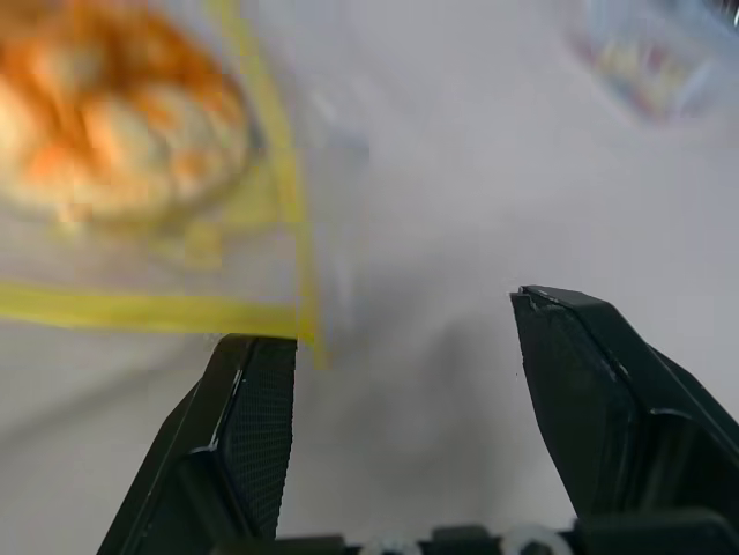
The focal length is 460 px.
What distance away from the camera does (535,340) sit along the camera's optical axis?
8.7 cm

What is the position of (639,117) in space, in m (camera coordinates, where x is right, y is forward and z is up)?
(0.195, 0.321, 0.113)

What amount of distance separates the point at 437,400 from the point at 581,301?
2.58 inches

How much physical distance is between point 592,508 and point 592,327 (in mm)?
26

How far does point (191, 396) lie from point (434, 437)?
77mm

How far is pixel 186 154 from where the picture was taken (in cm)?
14.9

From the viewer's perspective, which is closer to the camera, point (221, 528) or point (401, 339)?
point (221, 528)

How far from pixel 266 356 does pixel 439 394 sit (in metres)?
0.071

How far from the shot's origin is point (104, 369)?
112 mm

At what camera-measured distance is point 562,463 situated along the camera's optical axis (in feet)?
0.240

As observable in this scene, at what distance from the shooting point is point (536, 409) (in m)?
0.087

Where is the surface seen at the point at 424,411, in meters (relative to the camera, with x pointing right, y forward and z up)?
(0.017, 0.129, -0.038)

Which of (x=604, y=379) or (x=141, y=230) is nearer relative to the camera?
(x=604, y=379)

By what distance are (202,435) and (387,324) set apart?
8.7cm

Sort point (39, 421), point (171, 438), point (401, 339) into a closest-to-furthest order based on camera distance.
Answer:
point (171, 438)
point (39, 421)
point (401, 339)

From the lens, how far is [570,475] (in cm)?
7.1

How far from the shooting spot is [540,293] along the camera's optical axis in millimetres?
86

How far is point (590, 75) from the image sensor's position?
32.9 centimetres

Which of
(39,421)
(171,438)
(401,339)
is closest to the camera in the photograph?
(171,438)

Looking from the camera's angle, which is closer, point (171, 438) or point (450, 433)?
point (171, 438)

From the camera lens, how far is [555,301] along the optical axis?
0.078 meters

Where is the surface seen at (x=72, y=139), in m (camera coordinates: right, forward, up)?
(-0.086, 0.134, 0.041)
